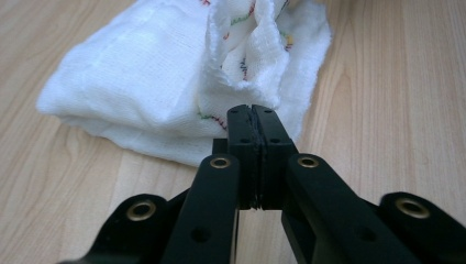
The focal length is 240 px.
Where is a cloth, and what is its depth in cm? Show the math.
Location: (187, 57)
Edges: (47, 83), (314, 83)
Span in pixels = 314 - 47 = 267 px
Physical span ≈ 15.4 cm
Depth = focal length * physical span / span in pixels = 240 * 15.4 / 267 = 13.8 cm
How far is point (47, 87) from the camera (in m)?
0.127
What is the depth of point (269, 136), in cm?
8.2
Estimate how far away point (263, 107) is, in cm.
10.1
